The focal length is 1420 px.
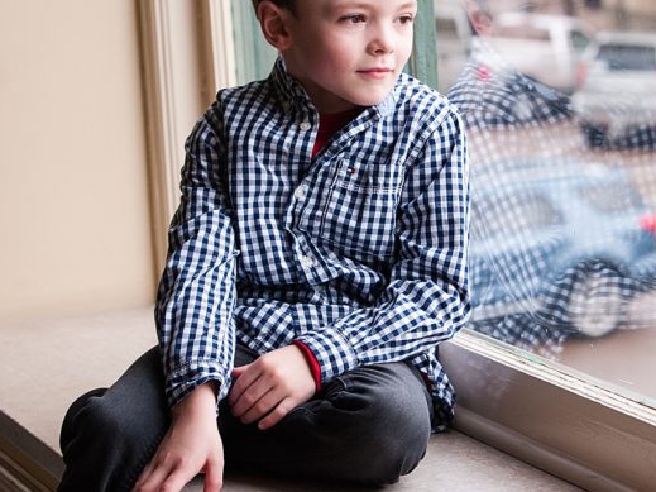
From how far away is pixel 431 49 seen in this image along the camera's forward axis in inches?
60.4

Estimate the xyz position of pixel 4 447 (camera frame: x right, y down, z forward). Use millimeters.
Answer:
(-396, 246, 1755)

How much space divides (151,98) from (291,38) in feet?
2.54

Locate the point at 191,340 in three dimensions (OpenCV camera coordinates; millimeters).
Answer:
(-127, 88, 1326)

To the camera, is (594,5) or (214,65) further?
(214,65)

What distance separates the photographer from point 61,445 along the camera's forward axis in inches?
55.2

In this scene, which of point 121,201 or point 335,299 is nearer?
point 335,299

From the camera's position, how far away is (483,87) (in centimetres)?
147

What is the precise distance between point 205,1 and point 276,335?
78 cm

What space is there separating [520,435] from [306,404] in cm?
24

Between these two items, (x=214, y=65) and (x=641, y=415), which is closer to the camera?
(x=641, y=415)

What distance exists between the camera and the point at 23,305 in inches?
82.7

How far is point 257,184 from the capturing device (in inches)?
55.1

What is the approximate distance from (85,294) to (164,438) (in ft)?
2.77

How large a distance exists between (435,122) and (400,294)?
170 mm

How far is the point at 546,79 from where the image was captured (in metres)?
1.36

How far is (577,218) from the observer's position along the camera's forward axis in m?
1.37

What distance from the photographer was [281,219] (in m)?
1.40

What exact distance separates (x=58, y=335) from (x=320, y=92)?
2.48 ft

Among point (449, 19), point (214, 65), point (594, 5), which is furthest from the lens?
point (214, 65)

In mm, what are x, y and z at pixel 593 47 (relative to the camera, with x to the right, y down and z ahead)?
(242, -181, 1285)

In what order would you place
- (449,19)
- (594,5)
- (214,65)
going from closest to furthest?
(594,5)
(449,19)
(214,65)

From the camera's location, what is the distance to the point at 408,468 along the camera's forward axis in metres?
1.34
